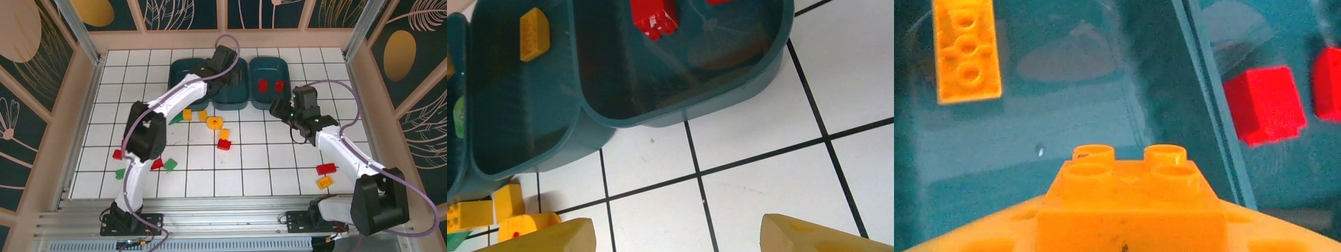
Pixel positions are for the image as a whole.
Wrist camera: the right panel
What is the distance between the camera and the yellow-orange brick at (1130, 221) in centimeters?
Approx. 5 cm
